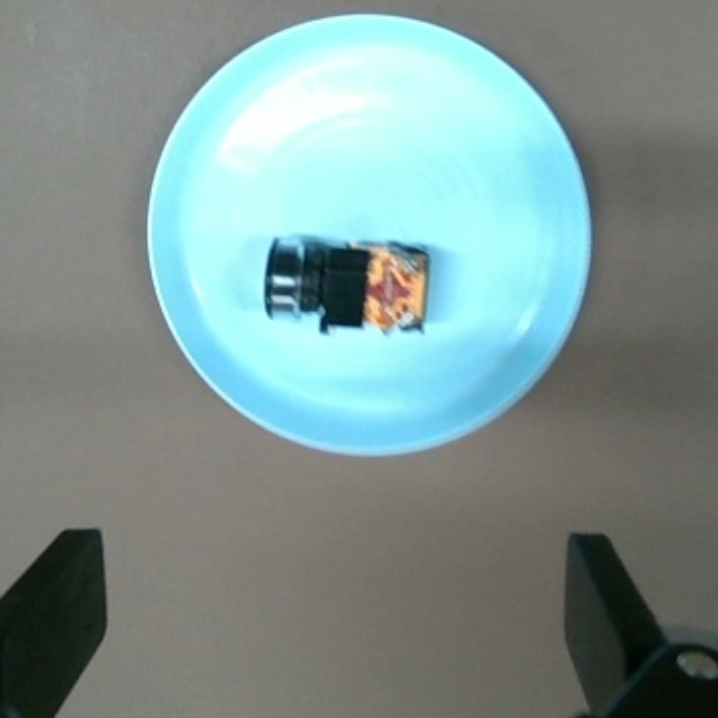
Which one is less far from the gripper tips: the plate at column 338, row 90 or the switch at column 369, row 290? Tell me briefly.
The nearer one: the switch.
